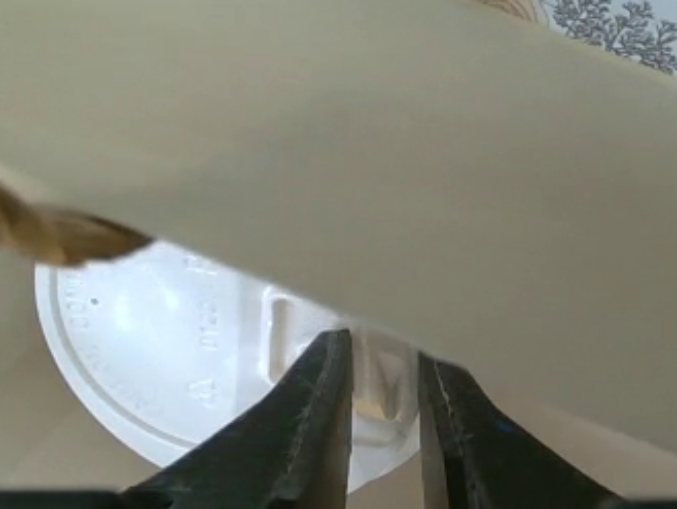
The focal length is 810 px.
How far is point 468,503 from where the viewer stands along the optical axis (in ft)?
0.240

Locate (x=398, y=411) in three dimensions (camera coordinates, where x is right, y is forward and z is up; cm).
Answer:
(1.1, 14.3, -2.8)

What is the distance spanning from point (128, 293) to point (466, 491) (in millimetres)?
85

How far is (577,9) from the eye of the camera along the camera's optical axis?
0.284 m

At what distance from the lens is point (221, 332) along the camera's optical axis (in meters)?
0.147

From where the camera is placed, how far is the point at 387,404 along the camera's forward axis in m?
0.143

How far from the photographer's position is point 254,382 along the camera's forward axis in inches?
5.93

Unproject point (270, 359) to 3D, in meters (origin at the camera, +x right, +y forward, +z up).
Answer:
(-0.012, 0.148, -0.019)

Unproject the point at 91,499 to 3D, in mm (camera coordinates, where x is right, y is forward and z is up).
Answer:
(-10, 34, -10)

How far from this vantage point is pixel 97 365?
0.152 metres

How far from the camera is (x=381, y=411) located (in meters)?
0.143

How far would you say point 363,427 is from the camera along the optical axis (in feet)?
0.473

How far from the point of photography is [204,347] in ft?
0.492
